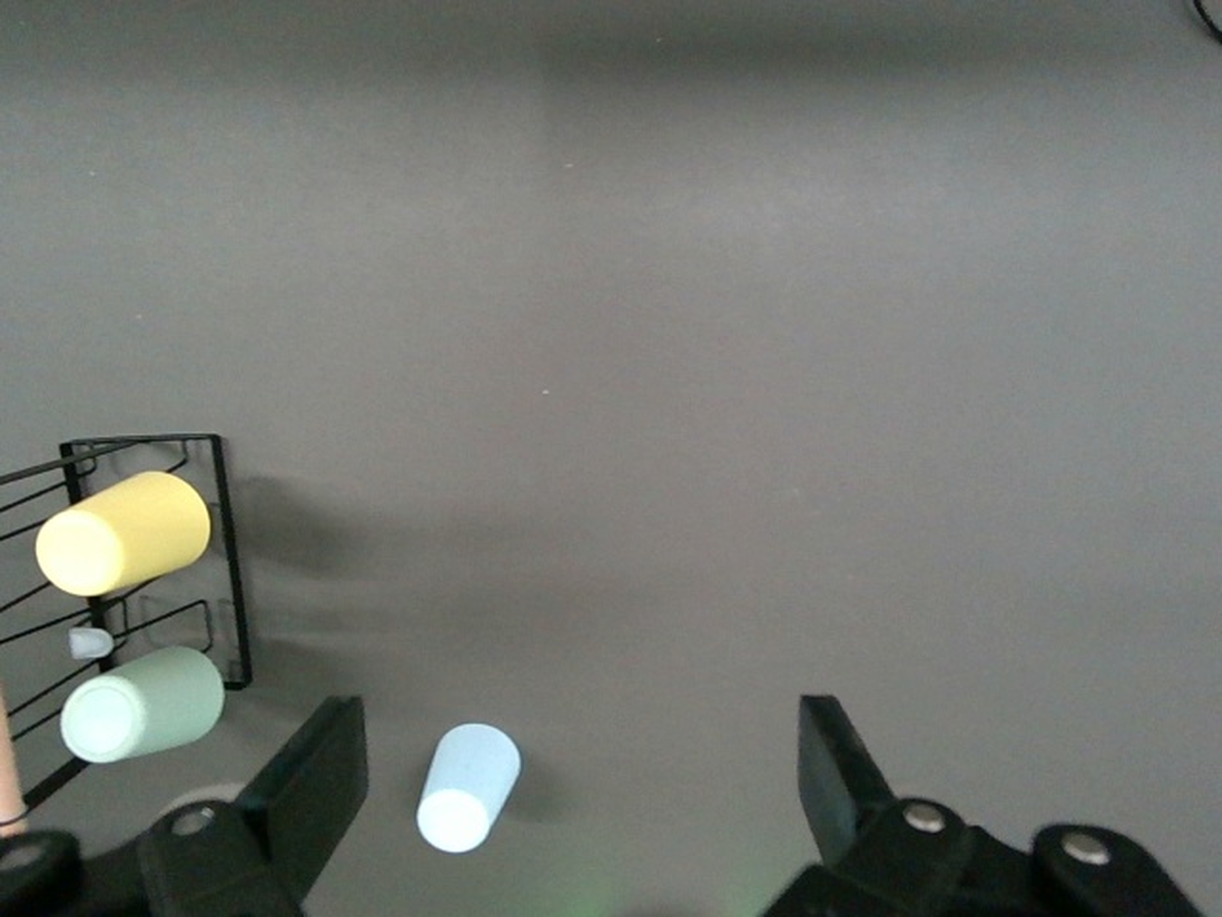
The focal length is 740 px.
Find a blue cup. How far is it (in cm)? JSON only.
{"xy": [468, 786], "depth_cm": 58.6}
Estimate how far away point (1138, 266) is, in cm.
54.9
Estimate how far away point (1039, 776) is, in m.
0.642
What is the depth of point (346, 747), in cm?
14.2
